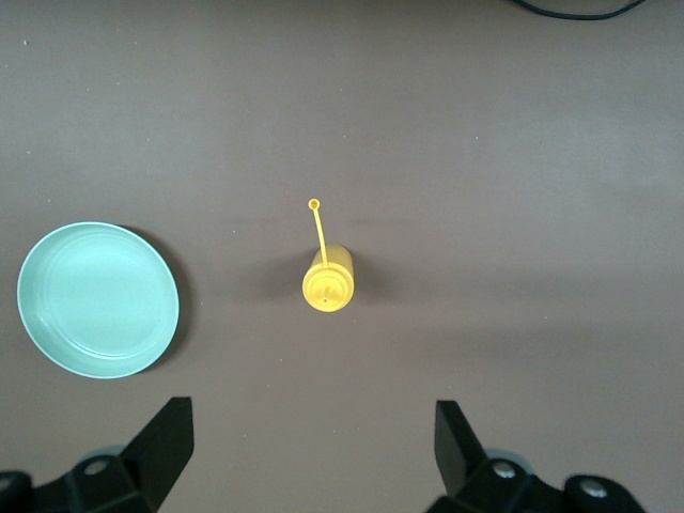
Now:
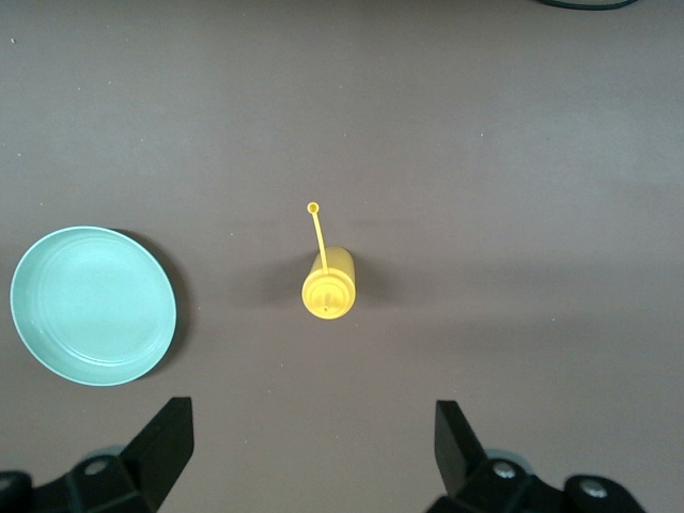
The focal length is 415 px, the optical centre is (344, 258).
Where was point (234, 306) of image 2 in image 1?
[235, 301]
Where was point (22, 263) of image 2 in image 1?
[30, 257]
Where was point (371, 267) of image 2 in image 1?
[369, 265]
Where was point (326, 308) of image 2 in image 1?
[325, 299]
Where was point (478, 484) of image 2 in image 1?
on the gripper
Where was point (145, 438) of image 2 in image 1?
on the gripper
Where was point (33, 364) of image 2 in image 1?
[37, 357]
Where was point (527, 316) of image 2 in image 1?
[520, 314]
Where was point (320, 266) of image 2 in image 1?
[320, 261]
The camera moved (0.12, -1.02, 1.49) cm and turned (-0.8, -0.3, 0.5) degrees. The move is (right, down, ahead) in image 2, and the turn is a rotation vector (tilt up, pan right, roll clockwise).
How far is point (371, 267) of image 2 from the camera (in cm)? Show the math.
Same point in image 1: (369, 265)
Lens distortion: small
Corrected for the turn = (369, 265) rotated by (0.8, 0.3, -0.5) degrees = (371, 259)
Parallax in y = 259 - 267 = -8 px, too small to triangulate
Depth by eye ≈ 50.4 cm
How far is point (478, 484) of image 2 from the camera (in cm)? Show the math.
Same point in image 1: it moves with the camera, so can't triangulate
Depth by eye ≈ 9.9 cm
